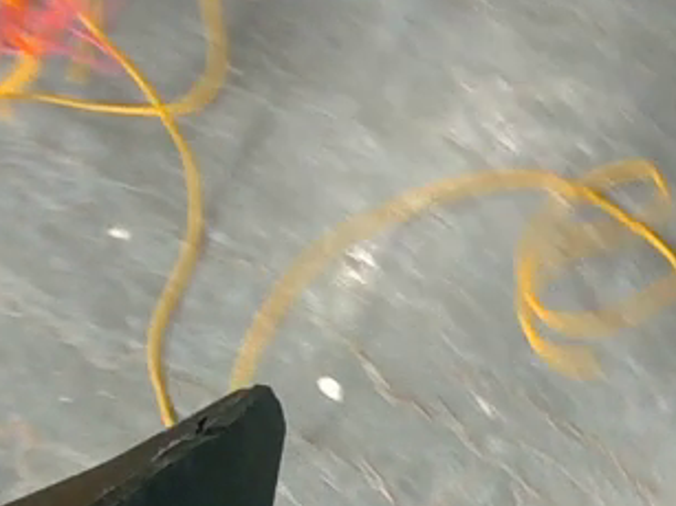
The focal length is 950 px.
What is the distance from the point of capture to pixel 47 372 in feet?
1.269

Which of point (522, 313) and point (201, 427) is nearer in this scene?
point (201, 427)

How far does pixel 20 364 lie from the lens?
393mm

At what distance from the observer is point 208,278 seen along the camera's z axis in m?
0.351

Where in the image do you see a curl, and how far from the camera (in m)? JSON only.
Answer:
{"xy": [584, 260], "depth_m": 0.286}

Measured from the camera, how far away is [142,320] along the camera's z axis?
36.5 centimetres

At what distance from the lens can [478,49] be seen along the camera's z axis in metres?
0.301

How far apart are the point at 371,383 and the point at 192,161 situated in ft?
0.331

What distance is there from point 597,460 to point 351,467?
86 millimetres

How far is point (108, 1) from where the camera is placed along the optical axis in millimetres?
368

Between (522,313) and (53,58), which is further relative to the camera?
(53,58)

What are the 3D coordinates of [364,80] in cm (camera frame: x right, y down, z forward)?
(1.0, -5.6, 32.0)

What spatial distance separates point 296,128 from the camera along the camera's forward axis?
0.333 meters

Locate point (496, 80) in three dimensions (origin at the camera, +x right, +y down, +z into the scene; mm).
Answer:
(50, -54, 298)

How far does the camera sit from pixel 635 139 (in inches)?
10.92

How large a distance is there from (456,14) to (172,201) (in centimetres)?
12.2

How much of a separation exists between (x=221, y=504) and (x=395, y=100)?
0.207 m

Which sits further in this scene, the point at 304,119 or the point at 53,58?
the point at 53,58
